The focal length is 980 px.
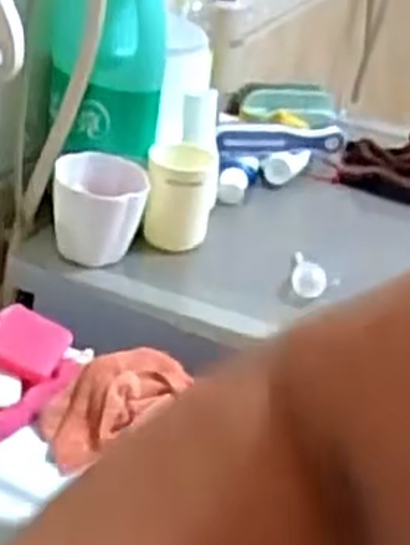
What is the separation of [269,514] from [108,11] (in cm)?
67.4

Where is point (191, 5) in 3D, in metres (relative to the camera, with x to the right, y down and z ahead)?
(-0.015, -0.305, 1.110)

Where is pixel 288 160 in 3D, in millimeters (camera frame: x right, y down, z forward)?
(97, -130, 1139)

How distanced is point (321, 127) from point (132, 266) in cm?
39.6

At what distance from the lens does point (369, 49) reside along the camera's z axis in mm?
1958

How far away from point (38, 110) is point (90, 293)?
0.21m

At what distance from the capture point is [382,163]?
1.15 metres

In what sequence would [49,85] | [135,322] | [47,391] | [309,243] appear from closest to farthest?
[47,391]
[135,322]
[49,85]
[309,243]

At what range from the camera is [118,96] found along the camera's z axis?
916 mm

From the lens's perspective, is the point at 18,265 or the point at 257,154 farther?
the point at 257,154

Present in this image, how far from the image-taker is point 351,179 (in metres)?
1.13

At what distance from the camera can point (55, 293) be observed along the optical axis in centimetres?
90.7

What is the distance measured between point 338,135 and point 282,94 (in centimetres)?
9.1

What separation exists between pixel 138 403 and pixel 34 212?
11.68 inches

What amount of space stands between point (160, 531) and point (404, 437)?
86mm

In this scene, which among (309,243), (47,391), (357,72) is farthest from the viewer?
(357,72)

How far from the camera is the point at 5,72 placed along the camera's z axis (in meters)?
0.75

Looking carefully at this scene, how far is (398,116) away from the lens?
7.199ft

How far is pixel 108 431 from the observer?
73.1 cm

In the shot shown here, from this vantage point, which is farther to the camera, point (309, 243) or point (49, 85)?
point (309, 243)

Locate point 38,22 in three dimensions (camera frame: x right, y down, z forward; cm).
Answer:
(-17.4, -26.2, 101.3)

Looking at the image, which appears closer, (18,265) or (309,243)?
(18,265)

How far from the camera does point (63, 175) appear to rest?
0.90m
